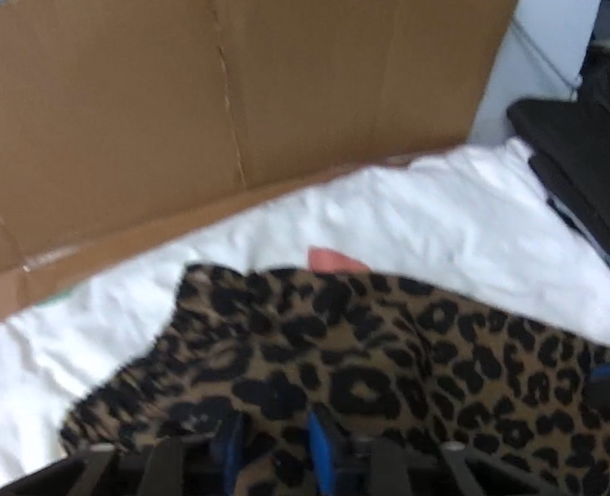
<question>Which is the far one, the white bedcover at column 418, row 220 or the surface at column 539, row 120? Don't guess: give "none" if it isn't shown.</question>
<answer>The surface at column 539, row 120</answer>
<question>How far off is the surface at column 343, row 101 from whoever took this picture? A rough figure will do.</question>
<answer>14 inches</answer>
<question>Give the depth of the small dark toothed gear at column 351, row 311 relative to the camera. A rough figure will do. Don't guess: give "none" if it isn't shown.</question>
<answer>none</answer>
